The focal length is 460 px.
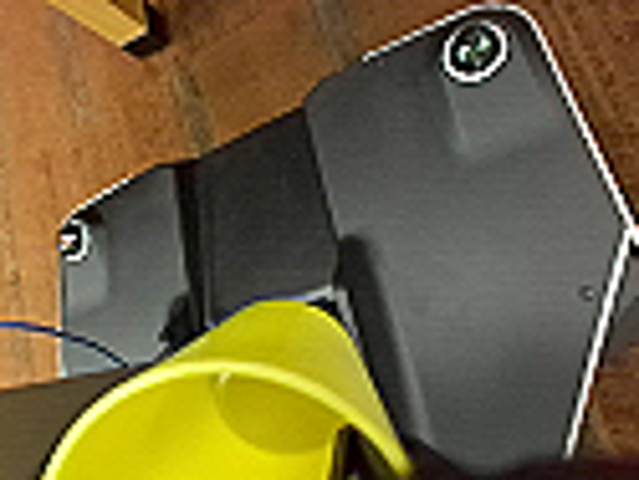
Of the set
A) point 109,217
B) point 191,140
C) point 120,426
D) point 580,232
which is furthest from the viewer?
point 191,140

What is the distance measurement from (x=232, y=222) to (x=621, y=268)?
393 mm

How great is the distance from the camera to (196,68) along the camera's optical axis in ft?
2.968

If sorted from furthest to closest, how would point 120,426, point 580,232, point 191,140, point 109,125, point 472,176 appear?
point 109,125 > point 191,140 > point 472,176 > point 580,232 > point 120,426

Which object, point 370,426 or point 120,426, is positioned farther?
point 120,426

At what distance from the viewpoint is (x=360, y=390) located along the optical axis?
0.125 m

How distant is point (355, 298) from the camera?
410 mm

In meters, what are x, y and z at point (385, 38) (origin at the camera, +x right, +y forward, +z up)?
(0.108, 0.759, 0.330)

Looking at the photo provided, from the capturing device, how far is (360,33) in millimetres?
776

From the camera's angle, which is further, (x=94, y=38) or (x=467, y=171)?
(x=94, y=38)

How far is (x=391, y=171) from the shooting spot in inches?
17.66

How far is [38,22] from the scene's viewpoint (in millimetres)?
1118

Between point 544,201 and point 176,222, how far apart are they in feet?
1.298

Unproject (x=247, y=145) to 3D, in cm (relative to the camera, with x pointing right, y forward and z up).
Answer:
(-9.2, 58.9, 12.1)

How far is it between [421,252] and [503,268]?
69 millimetres

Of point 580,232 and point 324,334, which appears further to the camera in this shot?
point 580,232

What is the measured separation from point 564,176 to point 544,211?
0.034 metres

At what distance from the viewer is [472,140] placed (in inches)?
16.64

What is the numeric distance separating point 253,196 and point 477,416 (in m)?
0.337

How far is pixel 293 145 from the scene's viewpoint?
0.550m

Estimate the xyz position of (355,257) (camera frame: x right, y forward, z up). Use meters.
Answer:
(0.034, 0.440, -0.017)

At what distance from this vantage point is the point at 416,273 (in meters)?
0.420

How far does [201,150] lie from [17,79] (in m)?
0.633
